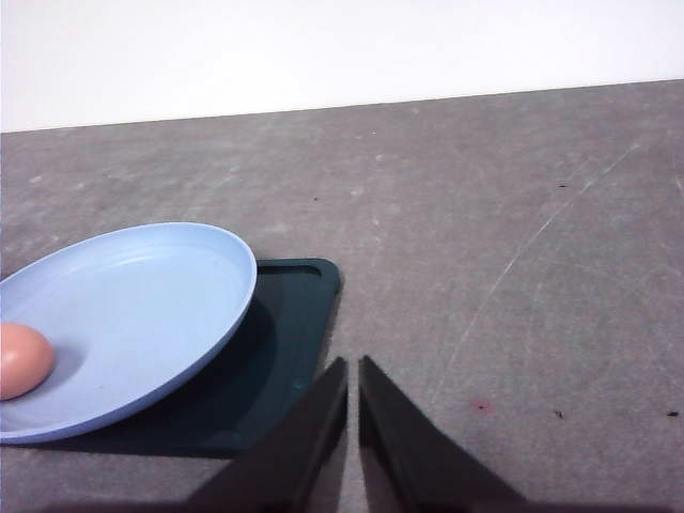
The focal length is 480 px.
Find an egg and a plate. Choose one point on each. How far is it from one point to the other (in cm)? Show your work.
Egg: pixel (27, 355), depth ~ 26.7 cm
Plate: pixel (136, 307), depth ~ 33.6 cm
Gap in the image plane ~ 3.5 cm
Depth gap = 33.6 - 26.7 = 6.9 cm
Distance = sqrt(gap in the image plane**2 + depth gap**2) = sqrt(3.5**2 + 6.9**2) = 7.7 cm
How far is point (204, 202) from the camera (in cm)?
49.1
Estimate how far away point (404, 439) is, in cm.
8.1
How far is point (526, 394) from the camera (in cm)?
25.3
